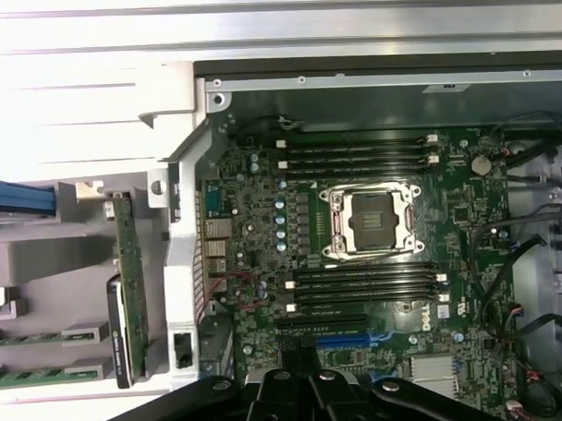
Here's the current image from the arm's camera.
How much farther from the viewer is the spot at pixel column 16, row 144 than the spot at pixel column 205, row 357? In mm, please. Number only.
124
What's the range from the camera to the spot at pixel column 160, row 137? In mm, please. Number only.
215
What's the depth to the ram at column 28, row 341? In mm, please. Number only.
344
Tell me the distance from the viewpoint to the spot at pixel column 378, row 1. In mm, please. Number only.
388
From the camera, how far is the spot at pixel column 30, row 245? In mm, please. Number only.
250
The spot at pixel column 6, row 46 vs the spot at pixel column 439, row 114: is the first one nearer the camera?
no
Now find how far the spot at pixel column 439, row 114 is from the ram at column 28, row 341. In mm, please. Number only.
437
